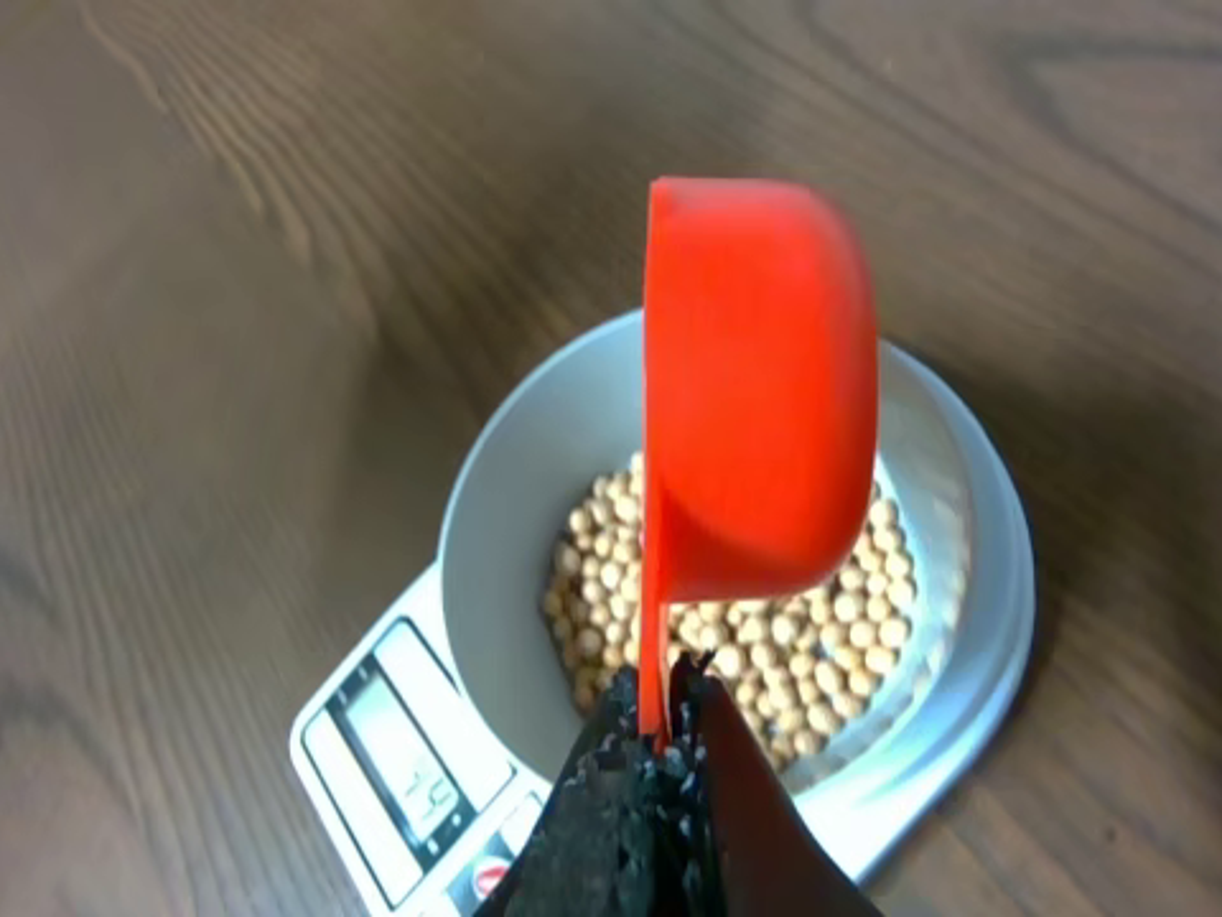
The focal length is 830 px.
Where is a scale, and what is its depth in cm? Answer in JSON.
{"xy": [428, 798], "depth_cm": 24.1}
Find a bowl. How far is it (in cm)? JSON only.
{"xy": [558, 436], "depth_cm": 21.7}
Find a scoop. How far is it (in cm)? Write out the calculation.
Pixel: (762, 329)
Endpoints: (647, 463), (871, 466)
Apparent span = √((871 - 647)² + (466 - 463)²) = 224 px
Actual span ≈ 2.7 cm
Distance = focal length × actual span / apparent span = 830 × 2.7 / 224 = 10.0 cm
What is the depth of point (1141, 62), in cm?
29.1
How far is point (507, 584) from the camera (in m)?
0.207
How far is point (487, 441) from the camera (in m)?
0.205
